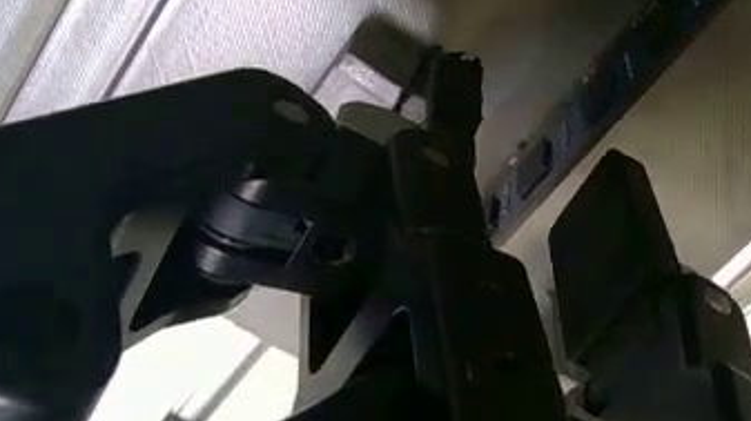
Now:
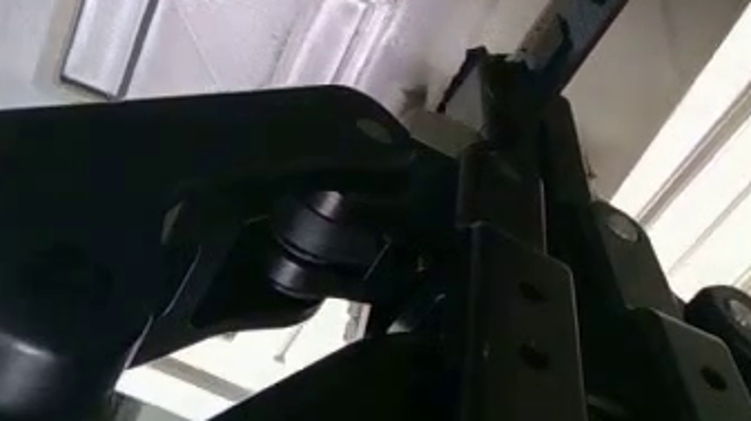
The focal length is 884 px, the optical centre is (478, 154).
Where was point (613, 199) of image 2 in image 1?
hidden
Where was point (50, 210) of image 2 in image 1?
on the gripper
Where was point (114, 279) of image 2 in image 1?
on the gripper
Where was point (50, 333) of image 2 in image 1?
on the gripper
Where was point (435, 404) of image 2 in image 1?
on the gripper
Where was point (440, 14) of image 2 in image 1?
hidden
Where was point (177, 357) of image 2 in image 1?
out of view
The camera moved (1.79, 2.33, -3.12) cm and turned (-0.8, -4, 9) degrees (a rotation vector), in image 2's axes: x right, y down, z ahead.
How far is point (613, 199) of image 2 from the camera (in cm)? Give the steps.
Same point in image 1: hidden, so can't triangulate
Depth ≈ 23.3 cm
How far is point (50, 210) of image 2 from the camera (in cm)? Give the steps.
Same point in image 1: it moves with the camera, so can't triangulate
Depth ≈ 8.1 cm
